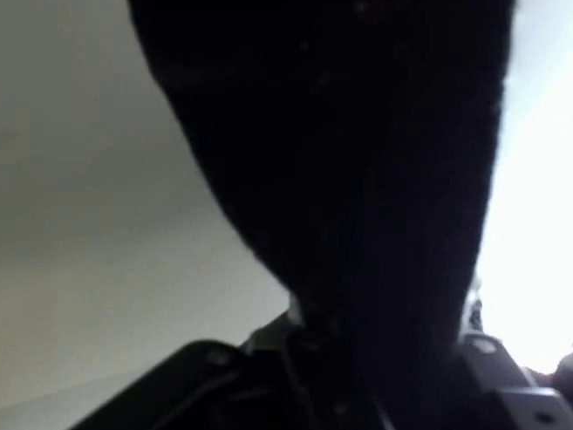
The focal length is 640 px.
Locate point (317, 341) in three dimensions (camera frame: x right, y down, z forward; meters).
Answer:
(0.006, 0.025, 0.124)

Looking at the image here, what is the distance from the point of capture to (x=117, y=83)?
193 millimetres

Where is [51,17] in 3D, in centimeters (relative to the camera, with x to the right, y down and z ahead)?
(-6.4, -5.4, 17.4)

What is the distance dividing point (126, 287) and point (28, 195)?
0.055 m

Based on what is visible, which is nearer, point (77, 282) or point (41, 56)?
point (41, 56)

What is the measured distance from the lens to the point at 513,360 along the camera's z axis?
12.5 cm

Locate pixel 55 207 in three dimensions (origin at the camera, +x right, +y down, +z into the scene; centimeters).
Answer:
(-7.4, -0.2, 20.2)

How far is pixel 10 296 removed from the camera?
0.209 metres

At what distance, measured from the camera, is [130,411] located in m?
0.101

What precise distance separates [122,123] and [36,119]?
2.6 centimetres

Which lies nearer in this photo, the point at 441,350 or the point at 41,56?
the point at 441,350

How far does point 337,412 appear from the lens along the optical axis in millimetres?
96

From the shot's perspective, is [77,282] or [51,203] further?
[77,282]

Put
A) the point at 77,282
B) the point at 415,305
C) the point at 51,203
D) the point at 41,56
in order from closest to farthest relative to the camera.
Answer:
the point at 415,305 < the point at 41,56 < the point at 51,203 < the point at 77,282

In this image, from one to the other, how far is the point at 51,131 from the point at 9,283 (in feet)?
0.181

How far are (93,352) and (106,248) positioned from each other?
0.048 metres

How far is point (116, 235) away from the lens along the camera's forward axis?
0.723 feet

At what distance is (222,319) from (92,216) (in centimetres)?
8.3

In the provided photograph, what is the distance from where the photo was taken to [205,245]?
24.5 cm

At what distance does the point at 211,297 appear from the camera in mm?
261

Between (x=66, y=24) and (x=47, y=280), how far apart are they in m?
0.086

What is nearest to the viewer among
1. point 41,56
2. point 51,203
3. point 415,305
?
point 415,305

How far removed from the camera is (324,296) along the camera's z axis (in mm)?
114
